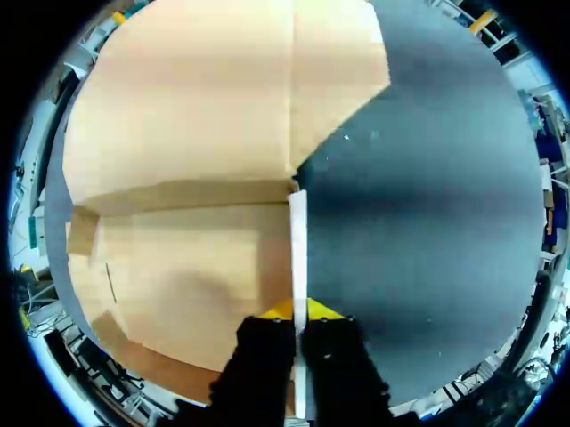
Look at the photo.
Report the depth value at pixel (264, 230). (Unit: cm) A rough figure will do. 10
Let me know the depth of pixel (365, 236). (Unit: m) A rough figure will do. 0.11
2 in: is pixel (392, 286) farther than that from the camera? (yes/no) Yes.
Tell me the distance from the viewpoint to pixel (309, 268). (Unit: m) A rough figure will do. 0.11
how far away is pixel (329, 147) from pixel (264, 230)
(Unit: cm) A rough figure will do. 6
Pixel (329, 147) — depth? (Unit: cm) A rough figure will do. 10
